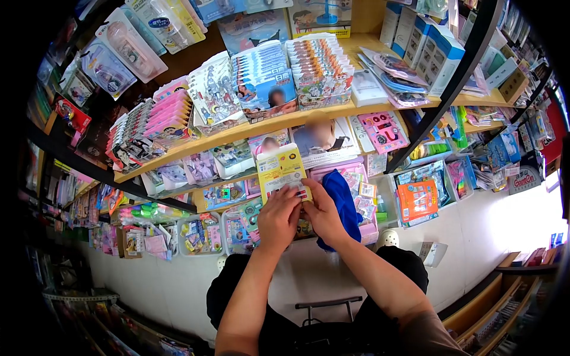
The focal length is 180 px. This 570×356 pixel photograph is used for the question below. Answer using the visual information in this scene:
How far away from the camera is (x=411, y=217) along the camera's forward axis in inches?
25.65

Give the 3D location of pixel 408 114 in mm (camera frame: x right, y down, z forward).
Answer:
(375, -214, 500)

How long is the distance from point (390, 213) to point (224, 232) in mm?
772

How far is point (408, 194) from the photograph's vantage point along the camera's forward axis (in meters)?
0.66

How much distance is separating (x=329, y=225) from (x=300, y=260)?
1.700 ft

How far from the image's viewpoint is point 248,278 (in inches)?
11.52

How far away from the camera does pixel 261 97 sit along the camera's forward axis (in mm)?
254

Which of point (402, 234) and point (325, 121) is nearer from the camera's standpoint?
point (325, 121)

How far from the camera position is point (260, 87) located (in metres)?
0.24

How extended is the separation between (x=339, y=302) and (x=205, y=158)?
2.626ft

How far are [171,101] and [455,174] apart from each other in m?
1.15

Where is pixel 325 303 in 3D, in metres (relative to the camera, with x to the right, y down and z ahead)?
(0.135, 0.567, 0.676)

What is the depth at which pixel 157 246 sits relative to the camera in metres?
0.74

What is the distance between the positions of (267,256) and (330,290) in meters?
0.60

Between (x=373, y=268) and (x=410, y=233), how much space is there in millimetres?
674

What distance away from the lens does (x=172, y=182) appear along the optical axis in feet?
1.66

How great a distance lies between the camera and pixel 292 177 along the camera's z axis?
0.40m

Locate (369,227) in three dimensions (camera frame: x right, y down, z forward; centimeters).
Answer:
(24.5, 16.3, 55.7)

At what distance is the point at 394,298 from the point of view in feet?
0.75

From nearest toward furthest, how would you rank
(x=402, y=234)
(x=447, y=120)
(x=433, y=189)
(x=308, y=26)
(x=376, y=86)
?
(x=376, y=86) → (x=308, y=26) → (x=447, y=120) → (x=433, y=189) → (x=402, y=234)

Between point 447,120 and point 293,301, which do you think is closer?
point 447,120

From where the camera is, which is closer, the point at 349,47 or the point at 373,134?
the point at 349,47

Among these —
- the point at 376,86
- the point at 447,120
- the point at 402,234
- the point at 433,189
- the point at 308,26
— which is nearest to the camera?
the point at 376,86
